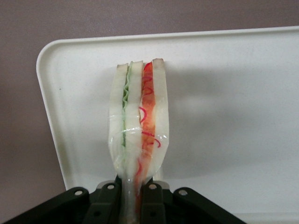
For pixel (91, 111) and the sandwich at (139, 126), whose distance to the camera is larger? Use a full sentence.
Comparing how far pixel (91, 111) and the sandwich at (139, 126) are from the camera, the farther is pixel (91, 111).
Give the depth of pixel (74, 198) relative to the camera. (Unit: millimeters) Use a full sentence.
The camera sees pixel (74, 198) at a depth of 103 mm.
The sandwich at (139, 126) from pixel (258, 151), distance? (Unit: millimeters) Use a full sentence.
The segment joining the sandwich at (139, 126) and pixel (258, 151) has a length of 177 mm.
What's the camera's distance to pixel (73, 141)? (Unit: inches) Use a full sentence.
The range from the camera to pixel (73, 141) is 9.2 in.
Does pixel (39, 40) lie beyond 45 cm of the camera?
nope
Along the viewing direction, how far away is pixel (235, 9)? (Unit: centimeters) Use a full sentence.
Pixel (235, 9) is at a depth of 18.3 cm.
